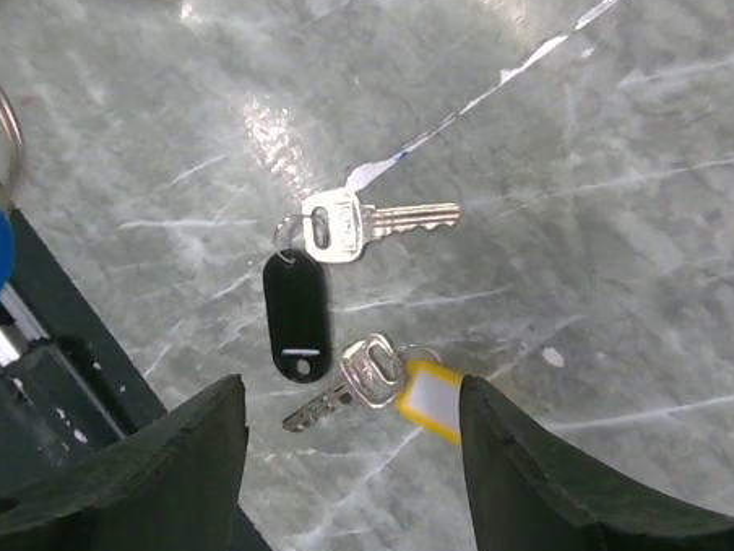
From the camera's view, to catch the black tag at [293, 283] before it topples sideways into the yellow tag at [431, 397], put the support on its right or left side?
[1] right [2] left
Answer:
[1]
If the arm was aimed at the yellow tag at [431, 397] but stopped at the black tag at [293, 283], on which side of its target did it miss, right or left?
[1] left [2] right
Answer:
[1]
